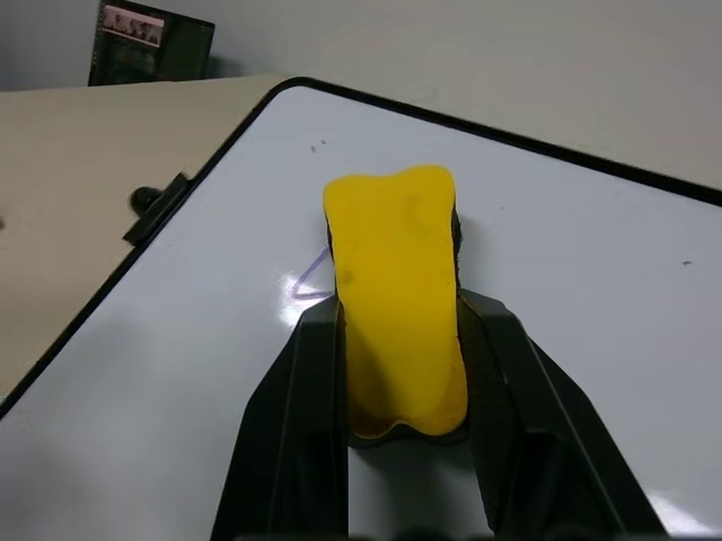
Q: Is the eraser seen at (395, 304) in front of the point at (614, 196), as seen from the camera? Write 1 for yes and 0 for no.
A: 1
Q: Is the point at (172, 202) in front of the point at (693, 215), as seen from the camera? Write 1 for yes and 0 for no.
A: 0
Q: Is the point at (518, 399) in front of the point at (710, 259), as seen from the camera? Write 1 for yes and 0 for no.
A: 1
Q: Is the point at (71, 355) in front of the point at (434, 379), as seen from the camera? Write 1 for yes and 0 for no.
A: 0
